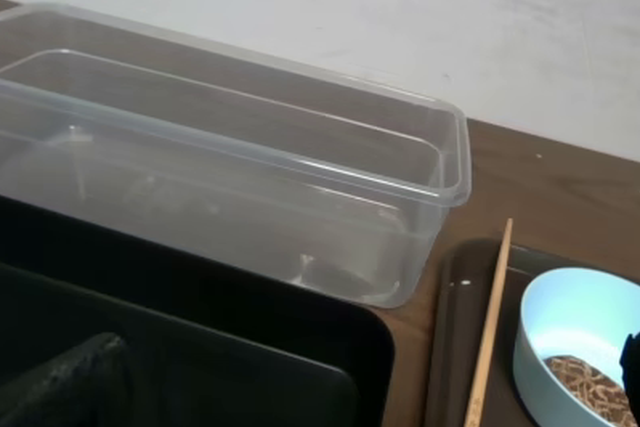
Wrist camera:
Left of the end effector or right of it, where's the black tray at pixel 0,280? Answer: Left!
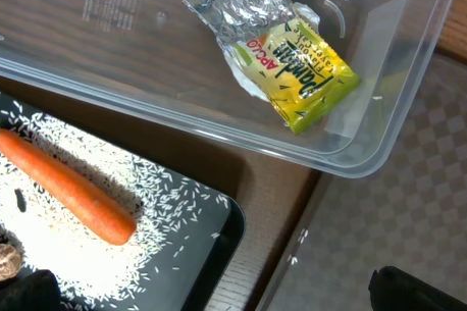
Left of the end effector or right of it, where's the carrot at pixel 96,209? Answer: Left!
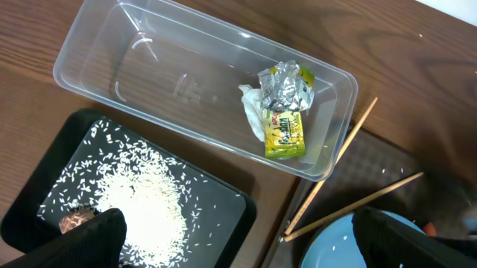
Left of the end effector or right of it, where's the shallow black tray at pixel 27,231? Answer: Left!
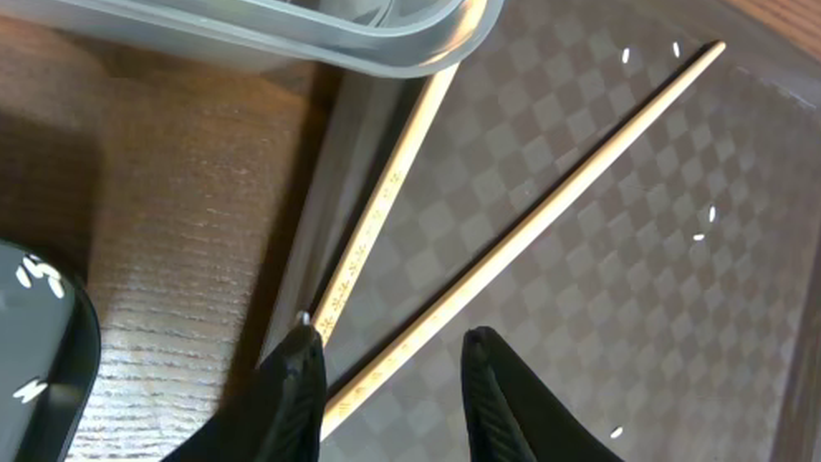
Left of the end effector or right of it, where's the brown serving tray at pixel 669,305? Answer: Right!
